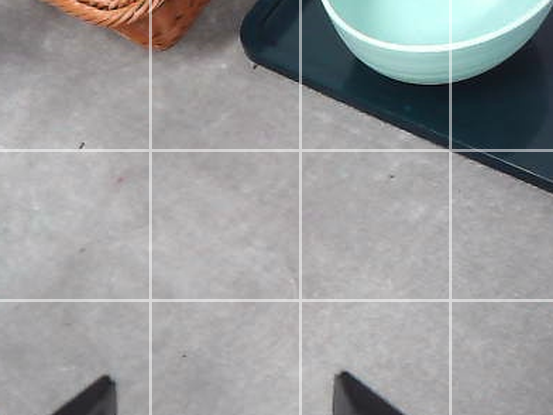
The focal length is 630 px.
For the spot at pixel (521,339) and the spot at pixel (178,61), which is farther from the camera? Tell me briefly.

The spot at pixel (178,61).

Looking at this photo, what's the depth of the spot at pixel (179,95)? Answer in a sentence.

The camera is 40.7 cm from the spot at pixel (179,95).

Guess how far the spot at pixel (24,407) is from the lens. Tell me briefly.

Maybe 32.5 cm.

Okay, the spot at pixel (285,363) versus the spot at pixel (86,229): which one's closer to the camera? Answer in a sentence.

That would be the spot at pixel (285,363).

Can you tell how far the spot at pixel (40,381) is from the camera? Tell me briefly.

33.1 cm.

